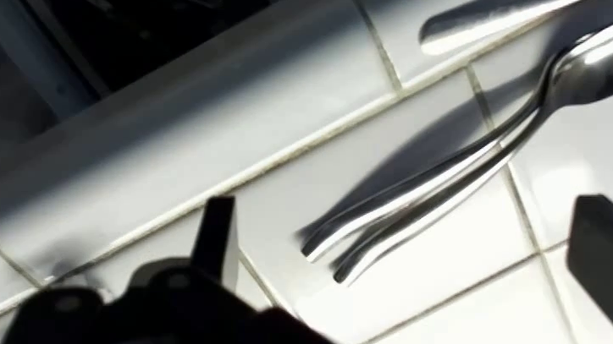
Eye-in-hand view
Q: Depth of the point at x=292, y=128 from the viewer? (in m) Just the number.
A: 0.225
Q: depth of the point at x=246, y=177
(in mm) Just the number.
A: 232
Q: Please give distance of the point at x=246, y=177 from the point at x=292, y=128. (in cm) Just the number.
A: 2.6
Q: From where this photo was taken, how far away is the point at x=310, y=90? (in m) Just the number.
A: 0.219
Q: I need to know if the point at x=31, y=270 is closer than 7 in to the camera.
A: no
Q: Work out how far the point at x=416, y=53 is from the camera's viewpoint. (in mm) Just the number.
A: 221
